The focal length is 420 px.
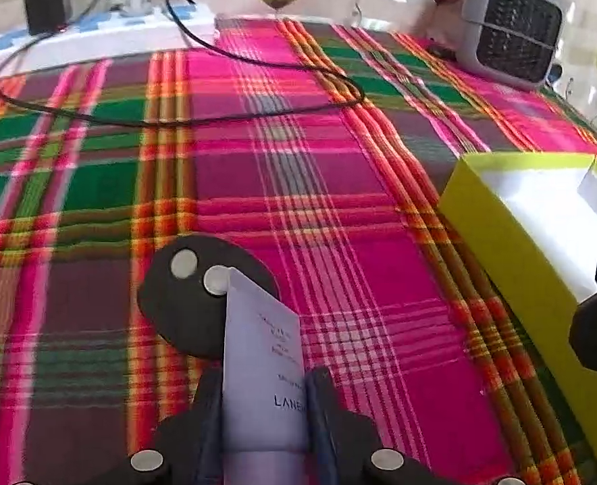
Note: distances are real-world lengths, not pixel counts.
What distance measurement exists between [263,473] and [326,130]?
0.681 ft

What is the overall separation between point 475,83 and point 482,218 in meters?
0.27

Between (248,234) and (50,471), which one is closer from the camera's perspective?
(50,471)

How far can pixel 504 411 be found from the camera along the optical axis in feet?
0.44

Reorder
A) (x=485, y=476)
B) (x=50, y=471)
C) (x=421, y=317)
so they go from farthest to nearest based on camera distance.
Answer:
(x=421, y=317) > (x=485, y=476) > (x=50, y=471)

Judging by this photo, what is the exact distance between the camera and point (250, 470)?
88 millimetres

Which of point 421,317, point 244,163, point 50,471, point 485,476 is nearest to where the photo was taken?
point 50,471

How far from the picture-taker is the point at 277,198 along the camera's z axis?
0.646ft

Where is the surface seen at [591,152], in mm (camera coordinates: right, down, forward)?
(294, -94, 335)

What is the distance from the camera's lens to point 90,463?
101mm

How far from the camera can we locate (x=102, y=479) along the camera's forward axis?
0.07 m

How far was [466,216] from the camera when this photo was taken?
0.19m

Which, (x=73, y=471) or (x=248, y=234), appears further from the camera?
(x=248, y=234)

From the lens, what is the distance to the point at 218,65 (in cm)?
30.8

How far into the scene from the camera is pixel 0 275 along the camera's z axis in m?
0.14

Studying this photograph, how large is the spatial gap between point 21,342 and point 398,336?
0.463 ft

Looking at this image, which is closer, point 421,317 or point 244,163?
point 421,317

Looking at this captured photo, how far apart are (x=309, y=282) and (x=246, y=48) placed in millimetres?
266

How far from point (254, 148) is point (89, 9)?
0.803 ft

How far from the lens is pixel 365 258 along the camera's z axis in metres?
0.18

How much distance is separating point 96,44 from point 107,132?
0.467 ft

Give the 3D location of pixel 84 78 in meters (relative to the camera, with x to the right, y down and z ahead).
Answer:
(-0.164, -0.133, 0.277)

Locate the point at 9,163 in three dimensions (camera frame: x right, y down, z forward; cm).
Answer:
(-16.3, -4.9, 19.3)
